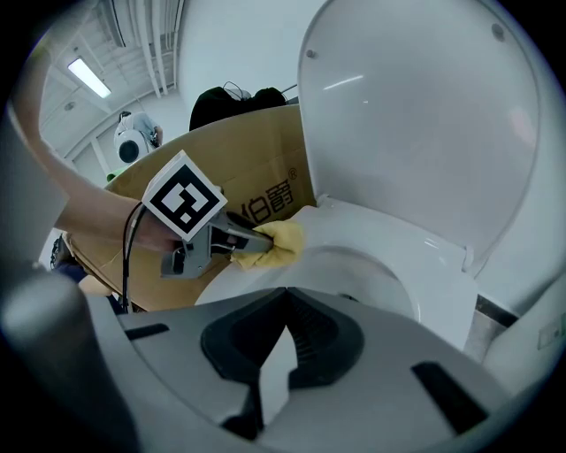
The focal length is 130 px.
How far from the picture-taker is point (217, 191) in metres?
0.127

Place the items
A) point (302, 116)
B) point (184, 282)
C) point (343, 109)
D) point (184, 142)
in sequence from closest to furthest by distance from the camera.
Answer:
1. point (343, 109)
2. point (184, 142)
3. point (302, 116)
4. point (184, 282)

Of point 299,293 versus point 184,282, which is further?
point 184,282

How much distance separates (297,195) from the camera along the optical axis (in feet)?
1.392

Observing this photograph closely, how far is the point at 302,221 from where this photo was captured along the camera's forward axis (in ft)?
0.920

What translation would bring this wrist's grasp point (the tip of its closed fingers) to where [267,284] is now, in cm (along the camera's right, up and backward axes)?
(-3.7, -8.2, -17.7)

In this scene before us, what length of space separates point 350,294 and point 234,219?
0.332m

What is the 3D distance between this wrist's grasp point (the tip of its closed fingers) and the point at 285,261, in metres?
0.125

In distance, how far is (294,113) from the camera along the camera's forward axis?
295mm

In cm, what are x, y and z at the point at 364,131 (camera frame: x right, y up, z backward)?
(11.8, 14.2, -16.2)

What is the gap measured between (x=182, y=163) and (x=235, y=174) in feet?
0.646

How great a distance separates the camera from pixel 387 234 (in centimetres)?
18.6

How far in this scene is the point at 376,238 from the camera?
192mm

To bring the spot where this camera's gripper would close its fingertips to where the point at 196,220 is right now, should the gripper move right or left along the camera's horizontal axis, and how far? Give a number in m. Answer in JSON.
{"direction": "left", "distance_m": 0.087}

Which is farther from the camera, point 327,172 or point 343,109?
point 327,172

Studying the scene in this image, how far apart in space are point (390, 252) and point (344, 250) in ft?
0.259

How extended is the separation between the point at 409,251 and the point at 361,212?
0.356ft

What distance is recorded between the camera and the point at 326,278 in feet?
1.055

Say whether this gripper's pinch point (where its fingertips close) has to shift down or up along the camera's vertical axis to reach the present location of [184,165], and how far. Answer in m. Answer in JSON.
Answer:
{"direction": "up", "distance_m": 0.108}

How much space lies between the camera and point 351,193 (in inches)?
9.60

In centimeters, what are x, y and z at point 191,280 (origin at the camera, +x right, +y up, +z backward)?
(-25.7, -15.1, -29.9)

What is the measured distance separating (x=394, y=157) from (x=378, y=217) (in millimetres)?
103

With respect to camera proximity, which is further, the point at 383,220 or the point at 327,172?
the point at 327,172

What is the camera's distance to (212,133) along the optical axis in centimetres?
21.4

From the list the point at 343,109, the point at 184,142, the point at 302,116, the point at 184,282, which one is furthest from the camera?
the point at 184,282

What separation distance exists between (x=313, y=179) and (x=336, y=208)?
0.088m

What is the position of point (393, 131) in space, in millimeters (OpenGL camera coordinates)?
(146, 127, -130)
